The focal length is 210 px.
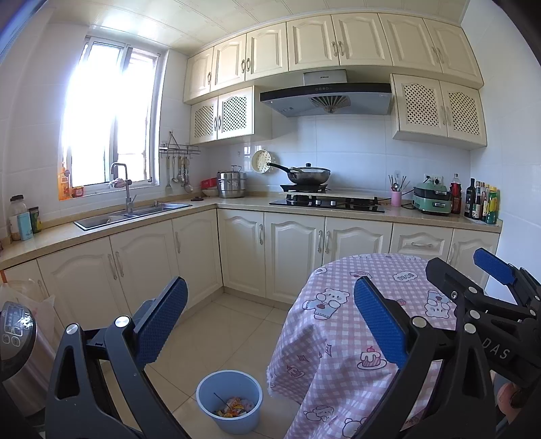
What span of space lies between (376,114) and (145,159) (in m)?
2.050

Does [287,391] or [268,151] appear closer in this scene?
[287,391]

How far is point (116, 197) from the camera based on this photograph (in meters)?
1.274

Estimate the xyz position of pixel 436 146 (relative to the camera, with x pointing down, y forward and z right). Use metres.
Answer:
(-0.593, 1.211, 1.337)

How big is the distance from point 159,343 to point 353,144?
1764 mm

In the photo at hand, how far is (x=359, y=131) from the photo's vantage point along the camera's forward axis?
1.491m

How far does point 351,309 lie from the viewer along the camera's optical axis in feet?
1.346

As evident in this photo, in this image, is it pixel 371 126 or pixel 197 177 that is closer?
pixel 371 126

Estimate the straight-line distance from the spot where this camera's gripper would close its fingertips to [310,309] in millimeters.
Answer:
351

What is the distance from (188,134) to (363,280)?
2.137m

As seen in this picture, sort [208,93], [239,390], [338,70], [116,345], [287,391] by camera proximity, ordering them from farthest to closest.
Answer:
[208,93] > [338,70] > [239,390] > [287,391] > [116,345]

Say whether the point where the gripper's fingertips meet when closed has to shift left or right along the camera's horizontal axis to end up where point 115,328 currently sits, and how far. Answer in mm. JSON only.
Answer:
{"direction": "left", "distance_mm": 67}

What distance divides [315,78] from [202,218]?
1279 mm

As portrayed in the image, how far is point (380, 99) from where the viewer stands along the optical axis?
1.054 m

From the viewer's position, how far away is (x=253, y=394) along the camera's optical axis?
631 mm

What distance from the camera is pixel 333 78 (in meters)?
1.148

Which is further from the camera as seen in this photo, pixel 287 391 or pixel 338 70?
pixel 338 70

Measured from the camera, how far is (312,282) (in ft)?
1.785

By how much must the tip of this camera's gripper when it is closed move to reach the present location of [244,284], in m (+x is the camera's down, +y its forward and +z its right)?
(0.470, 1.452, -0.205)

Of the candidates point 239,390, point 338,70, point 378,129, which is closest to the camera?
point 239,390

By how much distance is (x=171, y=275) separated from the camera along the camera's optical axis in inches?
46.26

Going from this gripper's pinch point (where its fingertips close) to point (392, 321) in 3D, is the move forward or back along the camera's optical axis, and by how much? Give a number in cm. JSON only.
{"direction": "back", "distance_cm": 5.7}

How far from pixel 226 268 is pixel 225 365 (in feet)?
2.679

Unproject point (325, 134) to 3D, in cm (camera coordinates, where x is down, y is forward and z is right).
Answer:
(-72.5, 162.4, 46.2)

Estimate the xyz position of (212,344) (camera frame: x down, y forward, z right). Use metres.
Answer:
(0.769, 1.093, -0.355)

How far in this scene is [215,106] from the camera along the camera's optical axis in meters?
1.686

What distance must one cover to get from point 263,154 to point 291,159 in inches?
10.85
